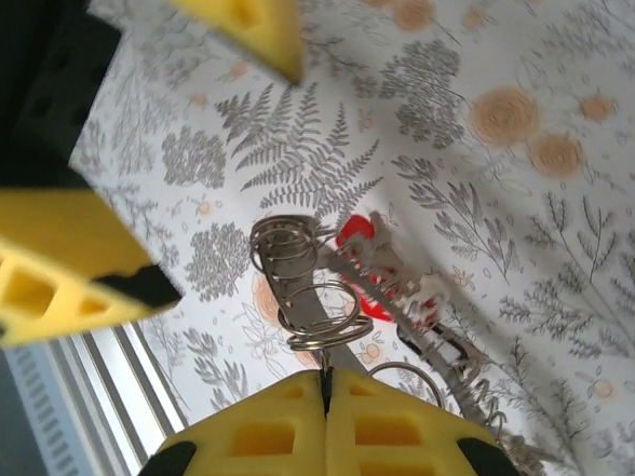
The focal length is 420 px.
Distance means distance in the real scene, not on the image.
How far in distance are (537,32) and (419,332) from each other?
21.5 cm

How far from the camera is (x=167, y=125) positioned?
366mm

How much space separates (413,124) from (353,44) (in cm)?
8.4

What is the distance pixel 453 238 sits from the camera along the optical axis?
27.3 cm

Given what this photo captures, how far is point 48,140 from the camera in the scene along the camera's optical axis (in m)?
0.139

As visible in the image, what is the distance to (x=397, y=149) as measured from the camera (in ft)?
0.968

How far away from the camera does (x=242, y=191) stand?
33.0cm

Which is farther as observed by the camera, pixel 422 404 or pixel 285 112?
pixel 285 112

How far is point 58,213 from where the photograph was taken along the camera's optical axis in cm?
11.6

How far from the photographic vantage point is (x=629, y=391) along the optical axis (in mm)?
229

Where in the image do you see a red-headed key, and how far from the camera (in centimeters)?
[360,238], 29.2 centimeters

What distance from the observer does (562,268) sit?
249mm

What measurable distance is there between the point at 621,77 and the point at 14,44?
31.1cm

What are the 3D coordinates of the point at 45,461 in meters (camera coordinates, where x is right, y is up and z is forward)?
(-0.223, -0.184, 0.346)

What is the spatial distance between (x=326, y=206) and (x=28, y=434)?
319mm

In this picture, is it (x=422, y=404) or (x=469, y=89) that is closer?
(x=422, y=404)

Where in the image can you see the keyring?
[306, 297]

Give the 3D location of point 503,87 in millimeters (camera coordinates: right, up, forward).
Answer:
(125, 101, 279)
